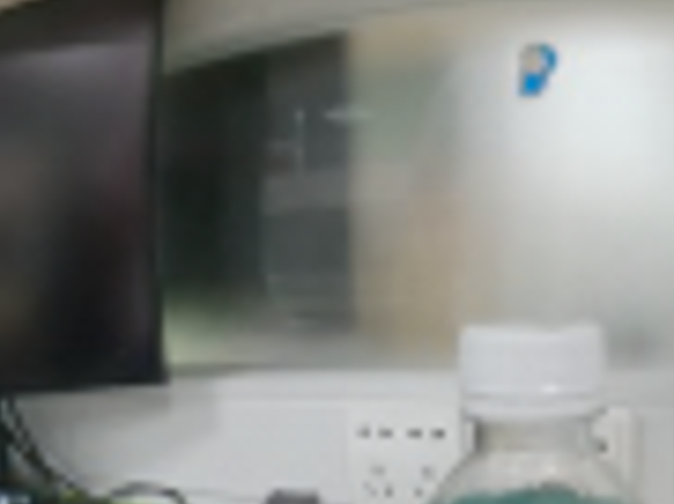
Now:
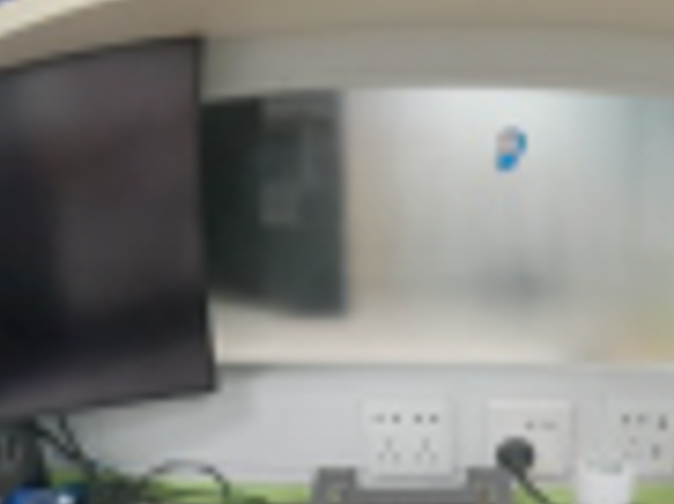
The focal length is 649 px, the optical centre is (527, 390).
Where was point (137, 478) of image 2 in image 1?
[97, 498]
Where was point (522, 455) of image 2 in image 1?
hidden
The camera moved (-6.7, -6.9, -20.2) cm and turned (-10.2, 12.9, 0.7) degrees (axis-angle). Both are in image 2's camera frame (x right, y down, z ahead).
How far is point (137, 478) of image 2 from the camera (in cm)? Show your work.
Match in image 1: (97, 498)
Lens distortion: too large to triangulate
Estimated depth ~ 60.8 cm
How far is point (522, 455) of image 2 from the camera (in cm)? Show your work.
Match in image 1: hidden, so can't triangulate
Estimated depth ~ 61.6 cm
